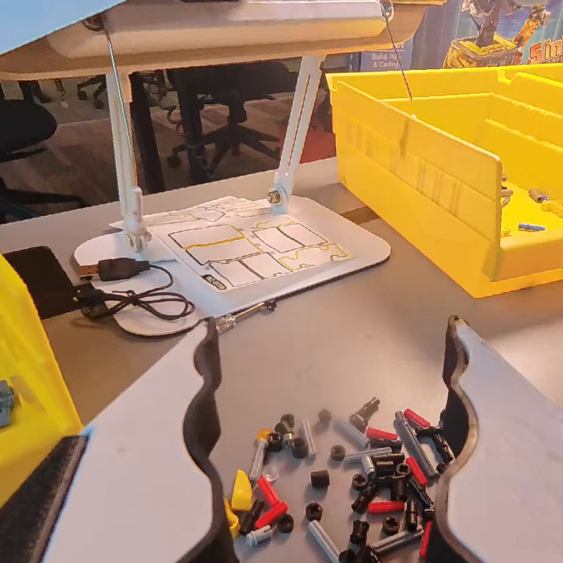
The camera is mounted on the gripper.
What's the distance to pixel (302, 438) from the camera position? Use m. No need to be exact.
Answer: 0.22 m
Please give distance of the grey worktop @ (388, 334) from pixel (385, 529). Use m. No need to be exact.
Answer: 0.15 m
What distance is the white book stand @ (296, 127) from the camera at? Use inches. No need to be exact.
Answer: 16 in
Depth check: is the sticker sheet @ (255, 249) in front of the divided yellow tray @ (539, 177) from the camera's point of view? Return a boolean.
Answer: true
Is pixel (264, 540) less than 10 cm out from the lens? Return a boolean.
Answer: false
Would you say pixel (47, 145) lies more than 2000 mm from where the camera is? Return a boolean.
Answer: true
